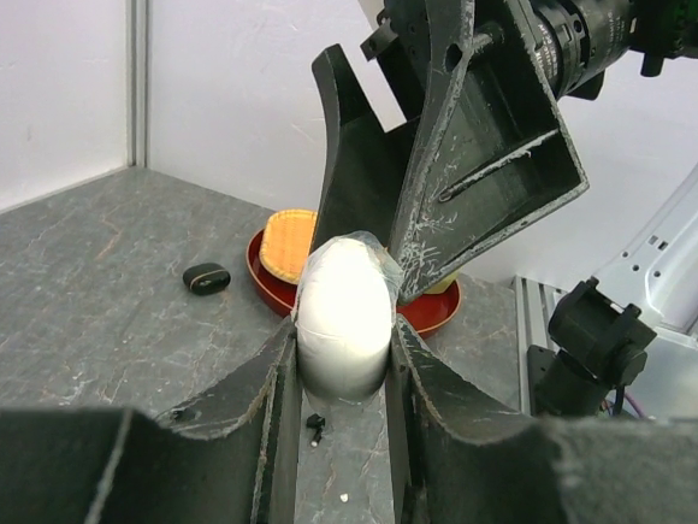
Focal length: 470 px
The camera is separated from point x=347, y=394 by 120 mm.
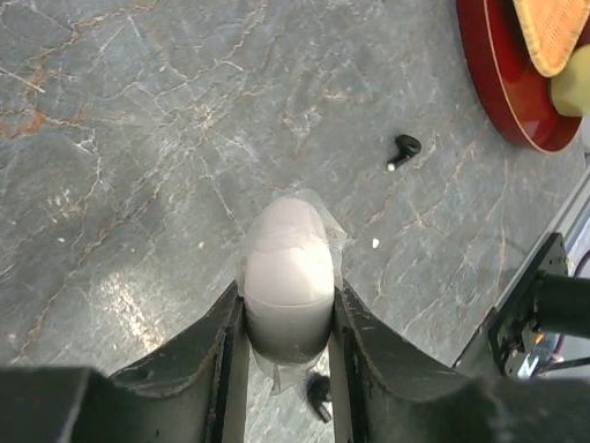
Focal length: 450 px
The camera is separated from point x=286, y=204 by 148 mm.
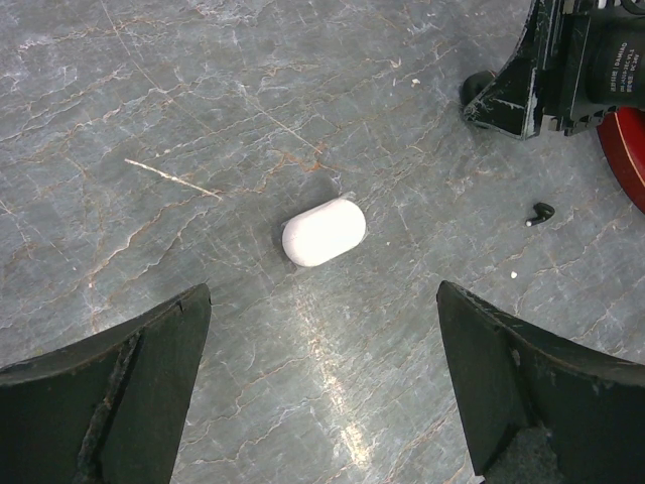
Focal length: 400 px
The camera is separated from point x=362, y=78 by 344 mm.
